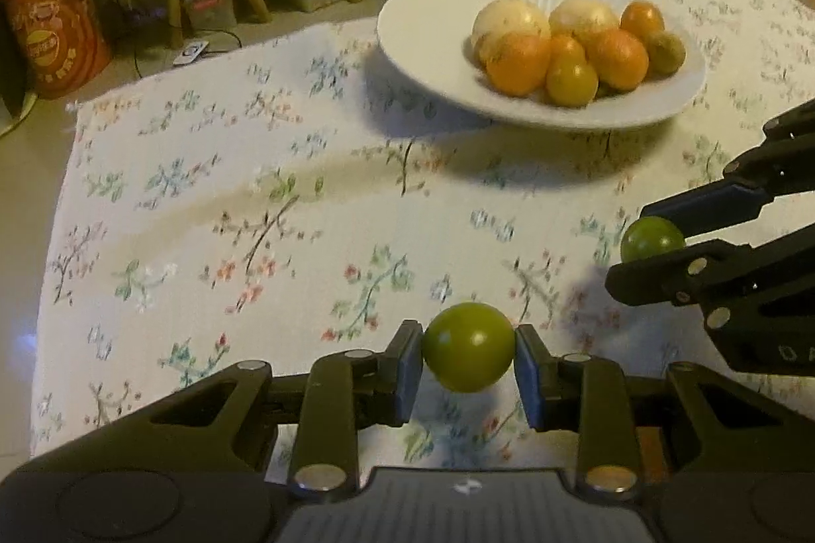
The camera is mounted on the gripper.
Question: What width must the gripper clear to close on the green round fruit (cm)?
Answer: 2.9 cm

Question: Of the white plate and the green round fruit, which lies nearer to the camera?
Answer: the green round fruit

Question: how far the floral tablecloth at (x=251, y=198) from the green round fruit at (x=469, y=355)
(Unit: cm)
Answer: 15.4 cm

